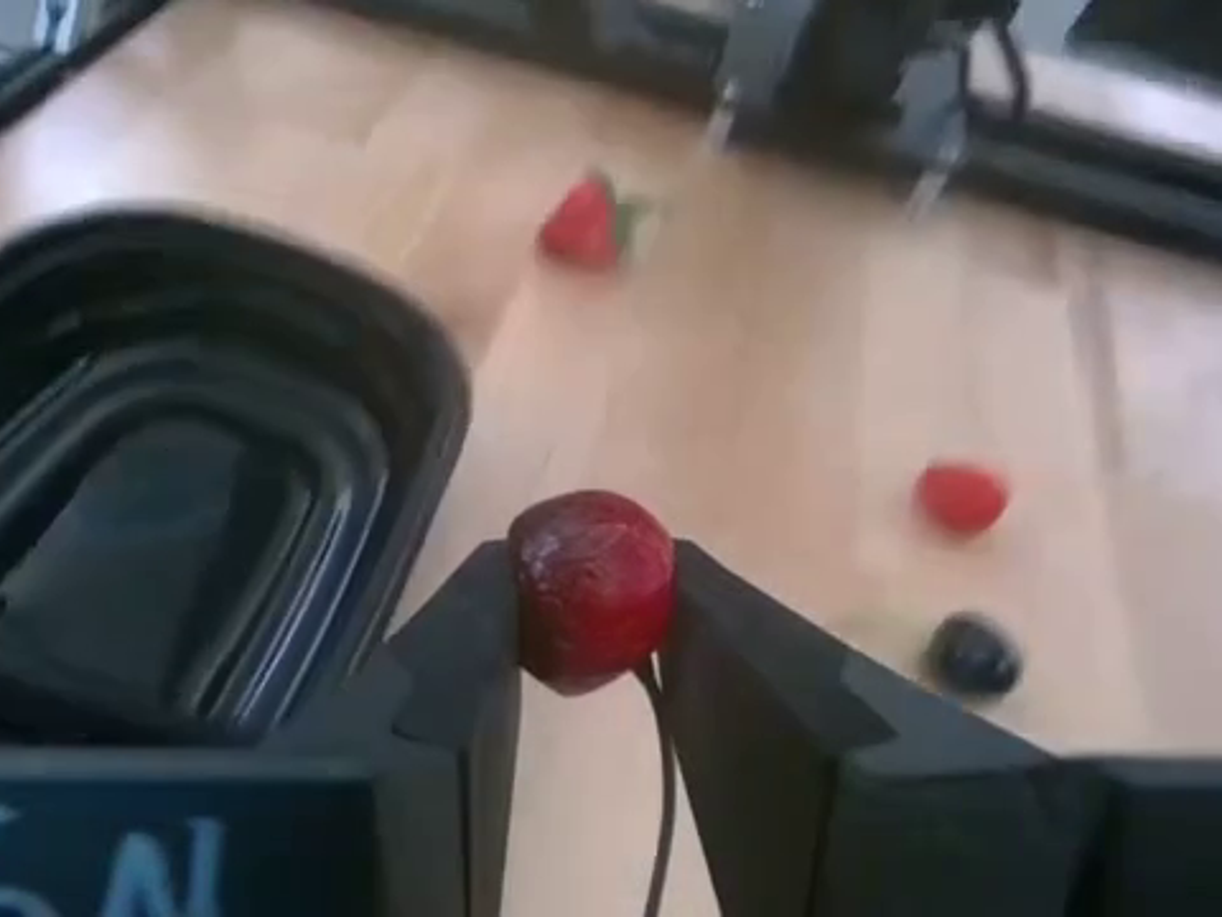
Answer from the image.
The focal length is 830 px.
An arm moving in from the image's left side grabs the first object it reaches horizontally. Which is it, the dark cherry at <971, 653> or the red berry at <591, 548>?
the red berry
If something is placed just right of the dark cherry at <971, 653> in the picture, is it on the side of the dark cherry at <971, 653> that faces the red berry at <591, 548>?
no
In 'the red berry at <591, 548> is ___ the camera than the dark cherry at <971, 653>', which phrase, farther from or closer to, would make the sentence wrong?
farther from
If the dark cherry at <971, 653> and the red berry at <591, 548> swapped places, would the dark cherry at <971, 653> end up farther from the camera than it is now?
no
